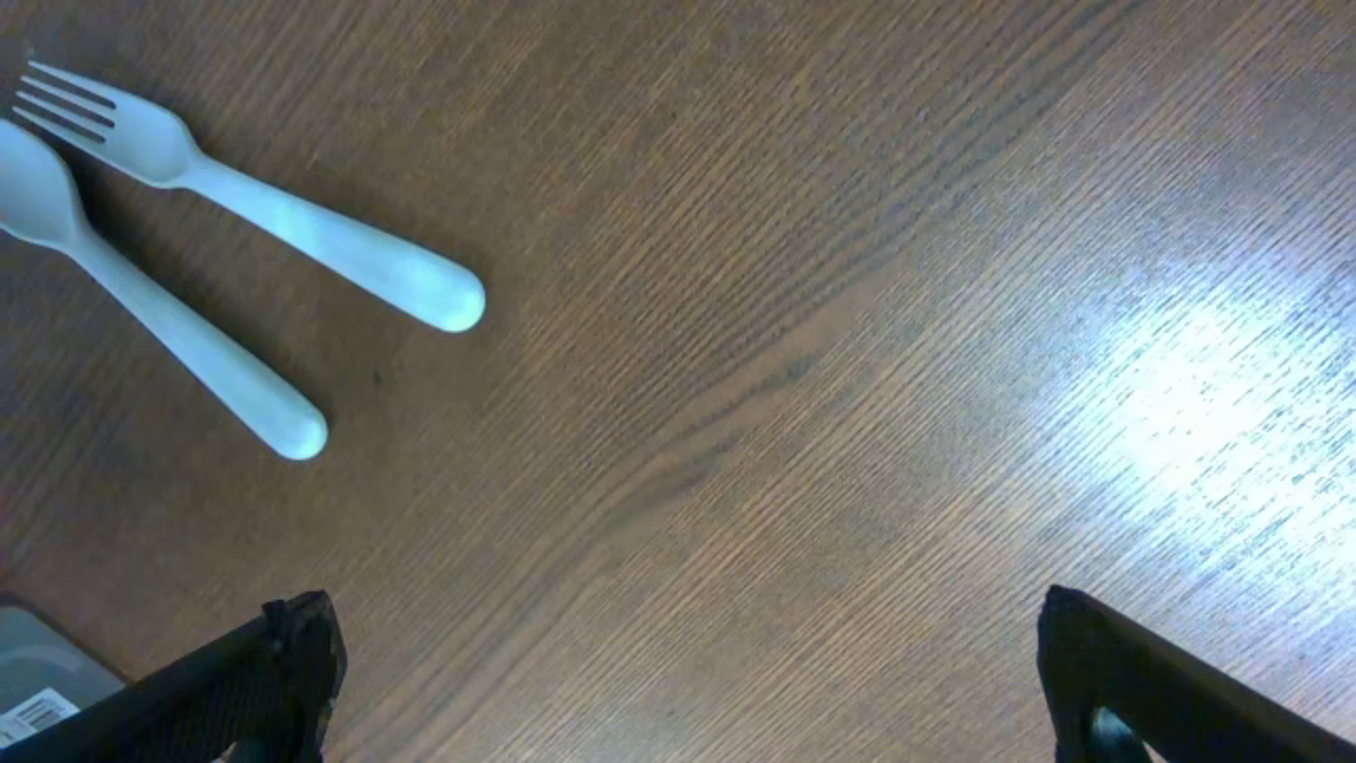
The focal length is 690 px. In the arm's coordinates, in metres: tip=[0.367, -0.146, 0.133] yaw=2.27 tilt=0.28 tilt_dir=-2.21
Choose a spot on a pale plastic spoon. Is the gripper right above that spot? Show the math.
Pale plastic spoon: at (45, 221)
Spot straight below the gripper: (702, 418)
Gap right in the picture ≈ -0.221 m
Gap up in the picture ≈ 0.065 m
Picture right, in the arm's axes = (cos(yaw), sin(yaw)) = (cos(2.27), sin(2.27)) = (-0.644, 0.765)
Picture up, in the arm's axes = (-sin(yaw), cos(yaw)) = (-0.765, -0.644)
Move = gap right * picture right + gap up * picture up = -0.221 * (-0.644, 0.765) + 0.065 * (-0.765, -0.644) = (0.093, -0.211) m
New position = tip + move = (0.367, -0.146) + (0.093, -0.211) = (0.460, -0.357) m
Length of the move = sqrt(0.093^2 + (-0.211)^2) = 0.231 m
Lined up (within 0.02 m)? 0.231 >= 0.02, so no
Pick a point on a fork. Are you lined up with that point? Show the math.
Fork: at (143, 145)
Spot straight below the gripper: (702, 418)
Gap right in the picture ≈ -0.184 m
Gap up in the picture ≈ 0.090 m
Picture right, in the arm's axes = (cos(yaw), sin(yaw)) = (cos(2.27), sin(2.27)) = (-0.644, 0.765)
Picture up, in the arm's axes = (-sin(yaw), cos(yaw)) = (-0.765, -0.644)
Move = gap right * picture right + gap up * picture up = -0.184 * (-0.644, 0.765) + 0.090 * (-0.765, -0.644) = (0.050, -0.199) m
New position = tip + move = (0.367, -0.146) + (0.050, -0.199) = (0.417, -0.345) m
Length of the move = sqrt(0.050^2 + (-0.199)^2) = 0.205 m
Lined up (within 0.02 m)? 0.205 >= 0.02, so no
